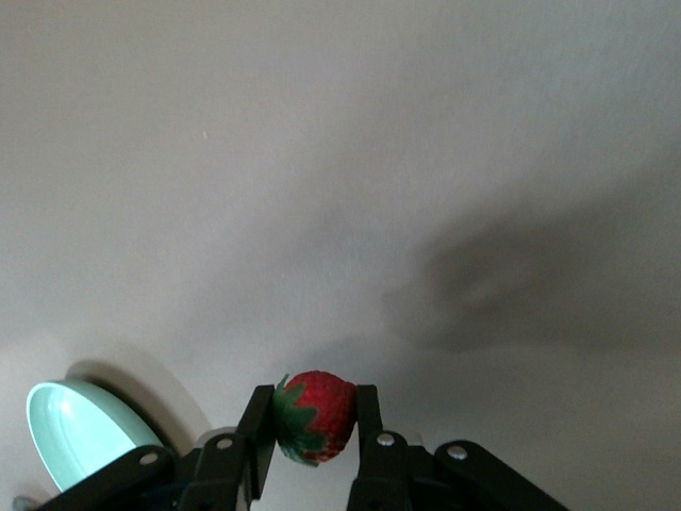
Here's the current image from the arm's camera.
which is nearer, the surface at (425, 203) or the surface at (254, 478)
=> Pretty sure it's the surface at (254, 478).
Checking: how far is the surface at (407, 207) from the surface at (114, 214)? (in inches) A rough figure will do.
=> About 8 in, straight-line.
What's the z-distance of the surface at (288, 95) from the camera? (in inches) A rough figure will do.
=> Close to 7 in.
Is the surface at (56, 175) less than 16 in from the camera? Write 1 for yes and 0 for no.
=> 1
